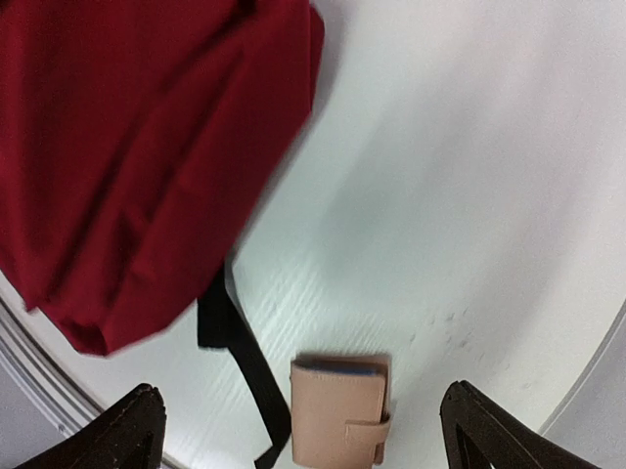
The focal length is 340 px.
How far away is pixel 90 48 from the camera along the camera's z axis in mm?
134

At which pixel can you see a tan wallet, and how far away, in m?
(339, 421), 0.233 m

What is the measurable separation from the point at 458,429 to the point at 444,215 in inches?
6.78

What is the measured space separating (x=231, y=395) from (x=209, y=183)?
7.61 inches

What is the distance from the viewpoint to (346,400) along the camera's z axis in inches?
9.01

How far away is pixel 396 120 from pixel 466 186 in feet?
0.23

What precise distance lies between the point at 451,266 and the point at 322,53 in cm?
18.8

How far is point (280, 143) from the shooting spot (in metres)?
0.21

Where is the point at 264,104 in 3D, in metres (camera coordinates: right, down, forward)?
(-0.024, -0.075, 0.181)

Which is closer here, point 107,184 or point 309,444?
point 107,184

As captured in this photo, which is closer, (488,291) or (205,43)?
(205,43)

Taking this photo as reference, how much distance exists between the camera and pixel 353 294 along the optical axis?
0.24 meters

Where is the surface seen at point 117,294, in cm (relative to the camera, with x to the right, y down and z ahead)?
(-11.0, 3.5, 17.5)

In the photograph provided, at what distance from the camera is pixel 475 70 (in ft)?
0.71

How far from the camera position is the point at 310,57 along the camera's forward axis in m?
0.19

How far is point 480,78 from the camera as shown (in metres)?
0.21

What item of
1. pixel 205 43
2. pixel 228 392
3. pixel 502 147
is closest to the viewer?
pixel 205 43

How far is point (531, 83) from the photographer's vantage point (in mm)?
208
